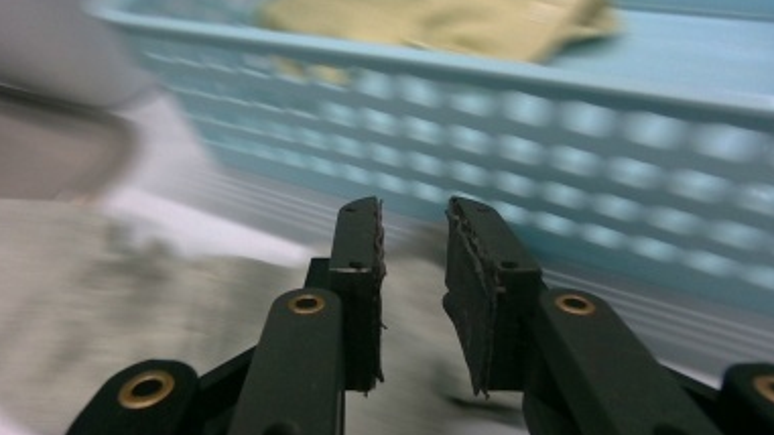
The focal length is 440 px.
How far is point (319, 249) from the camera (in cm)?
18.1
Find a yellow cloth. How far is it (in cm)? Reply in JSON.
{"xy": [506, 9], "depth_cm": 24.8}
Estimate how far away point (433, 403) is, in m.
0.137
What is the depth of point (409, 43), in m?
0.250
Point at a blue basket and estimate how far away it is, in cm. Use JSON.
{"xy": [628, 147], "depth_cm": 11.1}
